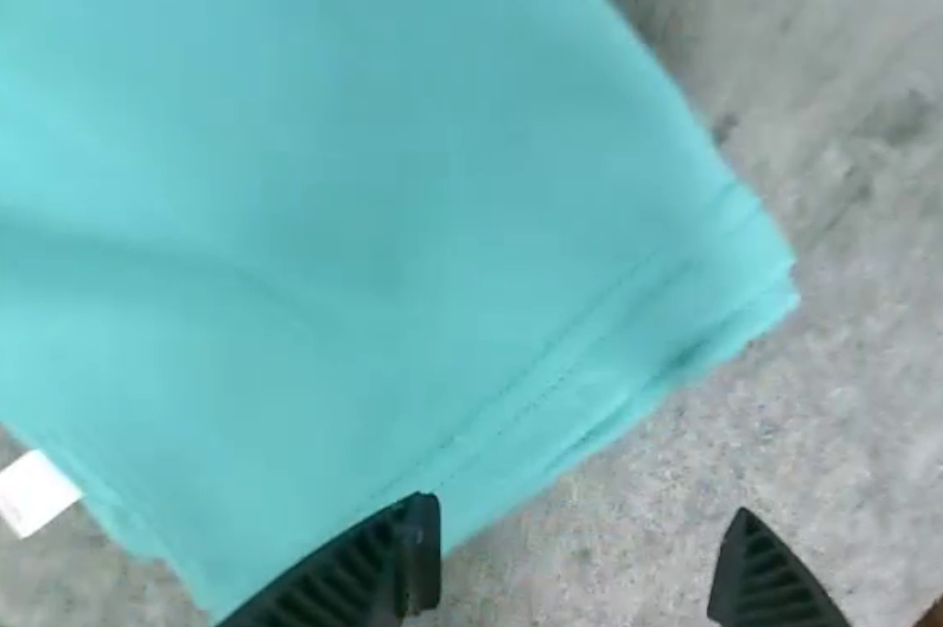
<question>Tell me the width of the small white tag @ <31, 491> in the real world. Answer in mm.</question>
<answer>Maybe 16mm.</answer>
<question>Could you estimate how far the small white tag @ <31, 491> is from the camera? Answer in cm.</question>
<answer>I'd say 15.9cm.</answer>
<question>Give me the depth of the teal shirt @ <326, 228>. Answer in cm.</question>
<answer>The camera is 16.2cm from the teal shirt @ <326, 228>.</answer>
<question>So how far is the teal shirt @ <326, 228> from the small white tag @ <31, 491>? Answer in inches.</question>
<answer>Approximately 3.2in.</answer>
